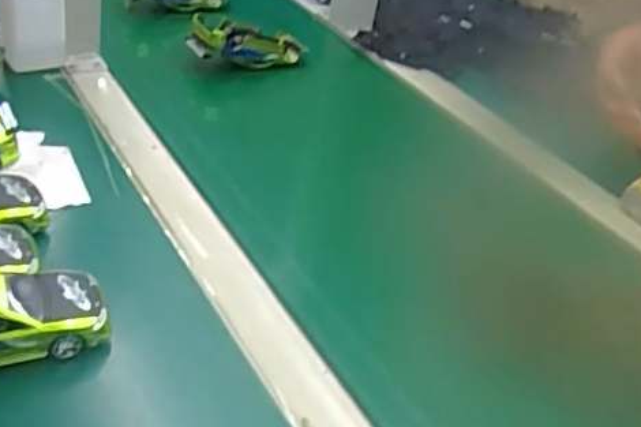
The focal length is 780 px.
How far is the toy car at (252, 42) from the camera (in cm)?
82.6
